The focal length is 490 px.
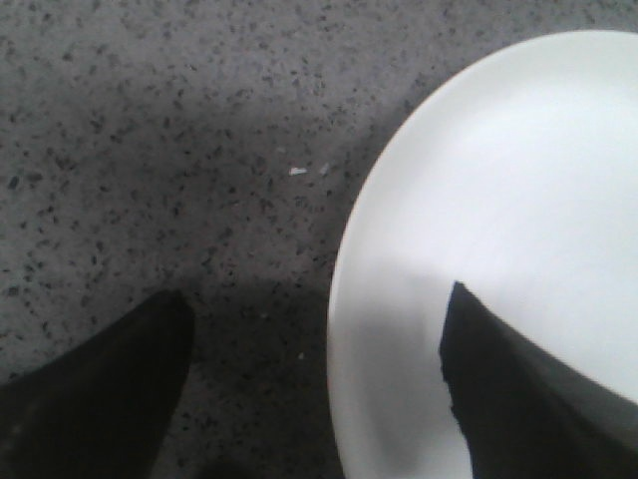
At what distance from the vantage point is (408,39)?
16.4cm

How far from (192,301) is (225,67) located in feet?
0.234

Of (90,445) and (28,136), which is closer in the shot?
(90,445)

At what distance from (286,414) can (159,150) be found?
83 mm

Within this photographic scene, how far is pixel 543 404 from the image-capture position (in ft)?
0.243

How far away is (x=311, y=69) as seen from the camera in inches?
6.14

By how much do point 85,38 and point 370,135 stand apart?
0.089m

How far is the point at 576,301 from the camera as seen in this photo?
0.157m

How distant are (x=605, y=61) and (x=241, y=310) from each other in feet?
0.453

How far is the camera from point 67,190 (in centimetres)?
13.6

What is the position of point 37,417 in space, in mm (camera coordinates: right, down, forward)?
(-38, 27, 66)

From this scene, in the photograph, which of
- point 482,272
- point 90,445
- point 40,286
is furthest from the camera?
point 482,272

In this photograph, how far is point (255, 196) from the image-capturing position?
0.145 meters

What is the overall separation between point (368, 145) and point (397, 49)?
3.5 cm

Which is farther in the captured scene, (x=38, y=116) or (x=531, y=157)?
(x=531, y=157)

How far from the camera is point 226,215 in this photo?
5.61 inches

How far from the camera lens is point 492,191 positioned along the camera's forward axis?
157 mm

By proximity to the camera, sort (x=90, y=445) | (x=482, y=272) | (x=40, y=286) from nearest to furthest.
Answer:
(x=90, y=445) → (x=40, y=286) → (x=482, y=272)

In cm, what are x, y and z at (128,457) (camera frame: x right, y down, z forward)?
(-3.4, 4.2, 8.7)

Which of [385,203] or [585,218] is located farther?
[585,218]

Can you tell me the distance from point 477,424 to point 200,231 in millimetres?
86

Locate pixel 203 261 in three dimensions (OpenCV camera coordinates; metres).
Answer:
(-0.033, 0.013, 0.139)

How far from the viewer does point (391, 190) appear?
0.135m
